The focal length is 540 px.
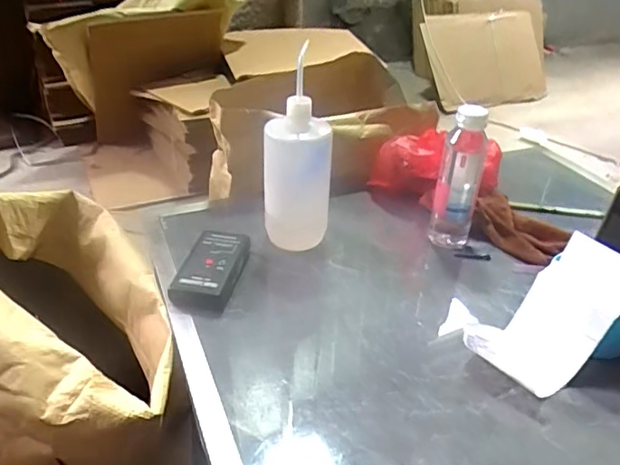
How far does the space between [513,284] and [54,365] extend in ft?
1.85

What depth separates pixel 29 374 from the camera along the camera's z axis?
1.886 feet

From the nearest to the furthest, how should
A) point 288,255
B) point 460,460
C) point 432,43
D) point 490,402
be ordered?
point 460,460 < point 490,402 < point 288,255 < point 432,43

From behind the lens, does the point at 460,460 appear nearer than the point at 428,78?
Yes

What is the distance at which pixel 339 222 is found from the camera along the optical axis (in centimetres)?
79.5

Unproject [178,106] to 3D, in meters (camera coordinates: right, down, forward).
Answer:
(-0.410, -0.395, 1.680)

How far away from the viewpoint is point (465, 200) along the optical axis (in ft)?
2.37

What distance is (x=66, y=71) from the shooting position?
192.2cm

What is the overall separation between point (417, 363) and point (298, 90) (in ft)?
1.13

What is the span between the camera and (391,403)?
0.54 m

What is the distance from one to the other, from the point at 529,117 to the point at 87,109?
1.93 metres

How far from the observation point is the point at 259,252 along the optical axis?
0.74m

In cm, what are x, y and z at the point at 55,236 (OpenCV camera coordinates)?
(-38.7, 0.6, 81.9)

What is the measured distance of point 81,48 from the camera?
1.76 m

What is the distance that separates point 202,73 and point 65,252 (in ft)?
3.44

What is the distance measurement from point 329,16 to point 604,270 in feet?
6.12

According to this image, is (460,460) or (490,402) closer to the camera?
(460,460)

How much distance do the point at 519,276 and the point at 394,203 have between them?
21.3 centimetres

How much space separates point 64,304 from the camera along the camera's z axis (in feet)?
2.79

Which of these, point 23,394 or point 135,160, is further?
point 135,160

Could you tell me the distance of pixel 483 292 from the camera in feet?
2.30

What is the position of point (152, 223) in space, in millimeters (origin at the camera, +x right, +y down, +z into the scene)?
(-242, -13, 825)

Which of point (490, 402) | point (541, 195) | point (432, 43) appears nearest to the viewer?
point (490, 402)
